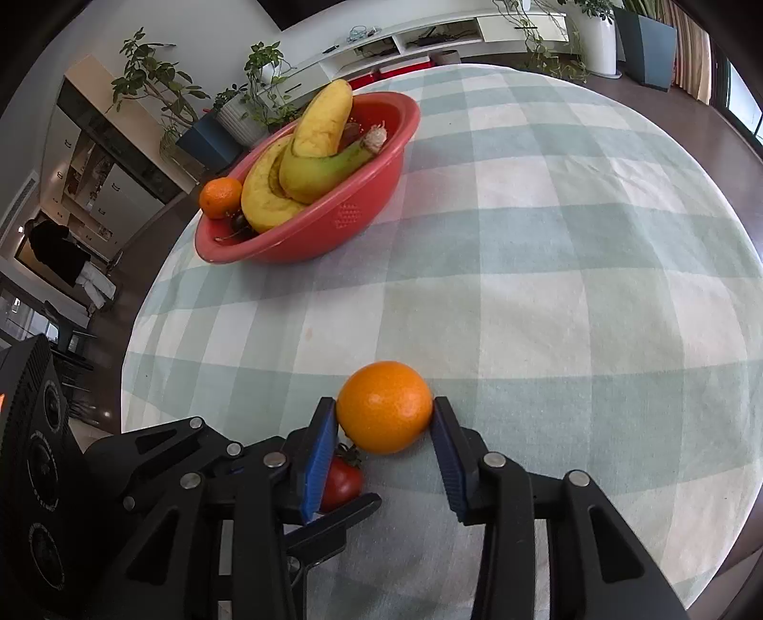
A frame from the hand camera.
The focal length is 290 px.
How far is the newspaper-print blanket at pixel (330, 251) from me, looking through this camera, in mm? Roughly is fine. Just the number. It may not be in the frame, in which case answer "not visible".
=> not visible
Find the round table. Give the pixel, then the depth in mm. It may not be in the frame, in which case answer "not visible".
=> (572, 239), 126 mm
What's the distance to the tomato from the camera position, in mm? Roughly is fine. Just the number. It may not be in the frame, in which case answer "not visible".
=> 108
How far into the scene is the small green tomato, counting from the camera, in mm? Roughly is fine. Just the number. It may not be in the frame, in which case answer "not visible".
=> not visible
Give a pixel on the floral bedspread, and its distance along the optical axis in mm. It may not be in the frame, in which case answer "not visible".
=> not visible
Estimate the orange at pixel (384, 413)'s real width, not how big it looks in the image. [mm] Roughly is fine. Just the number. It may not be in the frame, in which case answer "not visible".
=> 37
